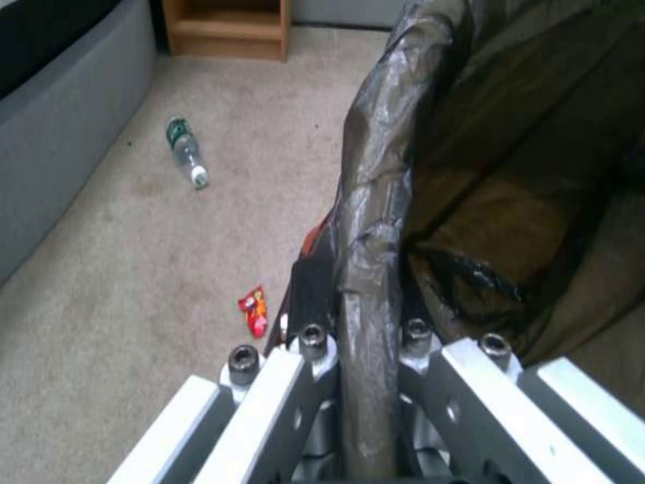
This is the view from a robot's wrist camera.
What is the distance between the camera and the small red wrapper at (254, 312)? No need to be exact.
62 cm
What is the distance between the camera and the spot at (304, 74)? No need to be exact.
126 cm
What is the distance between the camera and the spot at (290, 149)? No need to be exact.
95 cm
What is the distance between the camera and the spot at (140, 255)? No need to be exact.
69 cm
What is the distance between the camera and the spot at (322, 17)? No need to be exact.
159 cm
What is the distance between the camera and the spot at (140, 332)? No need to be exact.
58 cm
